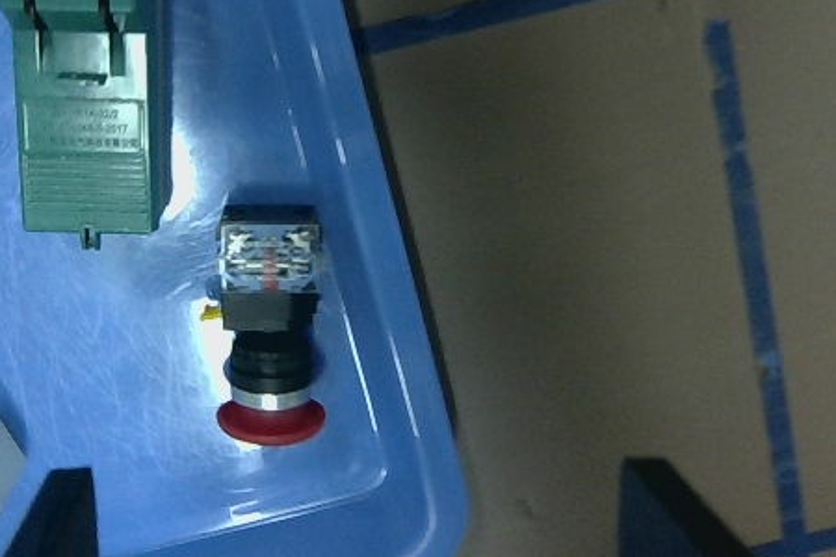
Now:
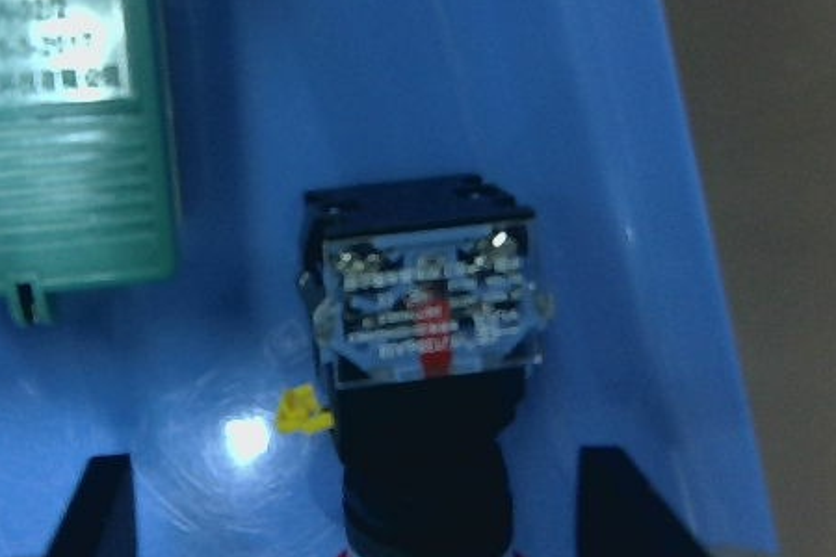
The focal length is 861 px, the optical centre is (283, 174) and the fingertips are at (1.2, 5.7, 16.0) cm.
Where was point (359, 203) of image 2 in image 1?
[246, 210]
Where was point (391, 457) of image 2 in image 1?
[248, 332]
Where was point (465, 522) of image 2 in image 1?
[283, 367]
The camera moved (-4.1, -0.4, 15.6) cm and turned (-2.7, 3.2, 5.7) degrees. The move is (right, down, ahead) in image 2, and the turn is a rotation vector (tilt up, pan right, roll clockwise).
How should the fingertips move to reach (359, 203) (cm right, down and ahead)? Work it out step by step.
Same point in image 1: (246, 210)
Lens distortion: small
Corrected for the turn = (246, 210) rotated by (2.7, -3.2, -5.7) degrees = (200, 175)
Shift in x = 200 − 359 = -159 px
Pixels from centre = 200 − 283 = -83 px
Depth = (focal length × move right − pixels from centre × move ahead) ÷ shift = (861 × (-4.1) − (-83) × 15.6) ÷ (-159) = (-3530.1 − (-1294.8)) ÷ (-159) = -2235.3 ÷ (-159) = 14.1 cm
Right of the camera = (x − centre x) × depth ÷ focal length = (359 − 283) × 14.1 ÷ 861 = 1.2 cm
Down from the camera = (y − centre y) × depth ÷ focal length = (203 − 174) × 14.1 ÷ 861 = 0.5 cm
From the fingertips = (right, down, depth) − fingertips = (1.2, 0.5, 14.1) − (1.2, 5.7, 16.0) = (0.0, -5.2, -1.9) cm
Between the fingers? no
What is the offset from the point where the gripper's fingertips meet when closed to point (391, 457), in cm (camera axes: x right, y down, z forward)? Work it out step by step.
Same point in image 1: (248, 332)
Lens distortion: small
Corrected for the turn = (248, 332) rotated by (2.7, -3.2, -5.7) degrees = (214, 296)
Shift in x = 214 − 391 = -177 px
Pixels from centre = 214 − 283 = -69 px
Depth = (focal length × move right − pixels from centre × move ahead) ÷ shift = (861 × (-4.1) − (-69) × 15.6) ÷ (-177) = (-3530.1 − (-1076.4)) ÷ (-177) = -2453.7 ÷ (-177) = 13.9 cm
Right of the camera = (x − centre x) × depth ÷ focal length = (391 − 283) × 13.9 ÷ 861 = 1.7 cm
Down from the camera = (y − centre y) × depth ÷ focal length = (457 − 174) × 13.9 ÷ 861 = 4.6 cm
From the fingertips = (right, down, depth) − fingertips = (1.7, 4.6, 13.9) − (1.2, 5.7, 16.0) = (0.5, -1.1, -2.1) cm
Between the fingers? maybe
